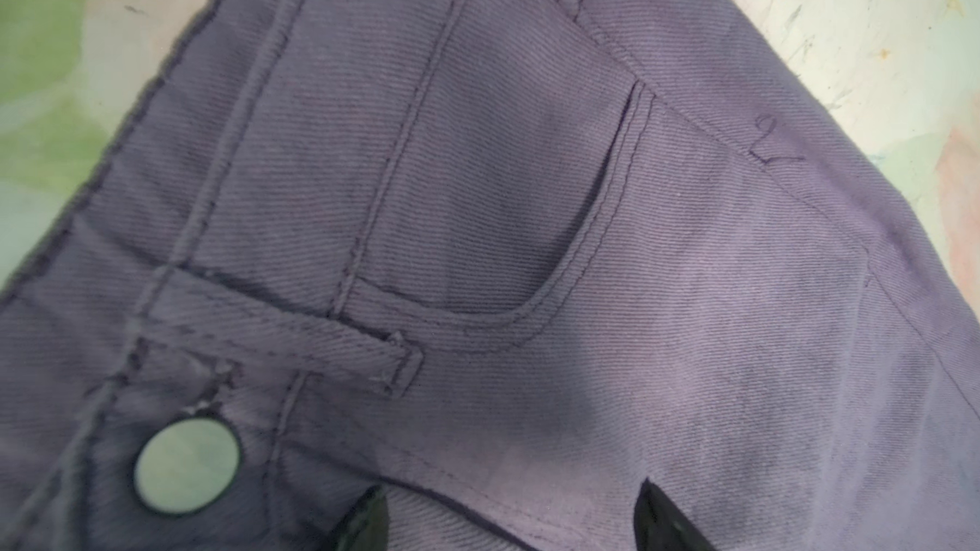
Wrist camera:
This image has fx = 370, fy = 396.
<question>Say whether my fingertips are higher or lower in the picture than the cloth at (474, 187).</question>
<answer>Lower</answer>
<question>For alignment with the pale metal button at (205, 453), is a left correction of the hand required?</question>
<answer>Yep</answer>
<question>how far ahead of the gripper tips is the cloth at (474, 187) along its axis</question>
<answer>~0.049 m</answer>
